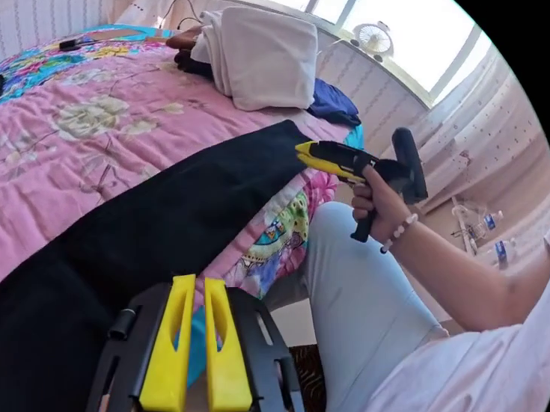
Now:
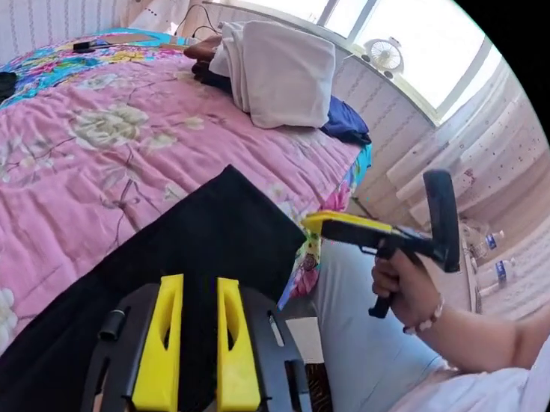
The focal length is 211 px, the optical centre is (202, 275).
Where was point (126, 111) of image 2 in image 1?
[108, 102]
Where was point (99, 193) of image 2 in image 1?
[78, 179]
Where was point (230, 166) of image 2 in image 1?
[207, 146]
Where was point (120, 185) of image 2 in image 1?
[99, 170]
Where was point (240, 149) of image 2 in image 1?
[220, 131]
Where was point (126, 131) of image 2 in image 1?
[107, 121]
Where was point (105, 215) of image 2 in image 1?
[83, 199]
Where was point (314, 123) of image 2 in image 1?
[299, 104]
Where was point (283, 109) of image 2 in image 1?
[265, 91]
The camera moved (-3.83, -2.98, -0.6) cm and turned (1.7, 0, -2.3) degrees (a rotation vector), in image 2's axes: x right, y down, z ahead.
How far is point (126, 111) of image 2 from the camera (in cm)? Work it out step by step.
Match in image 1: (108, 102)
Lens distortion: too large to triangulate
Depth by eye ≈ 47.5 cm
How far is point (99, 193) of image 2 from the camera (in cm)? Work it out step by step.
Match in image 1: (78, 179)
Lens distortion: too large to triangulate
Depth by eye ≈ 36.5 cm
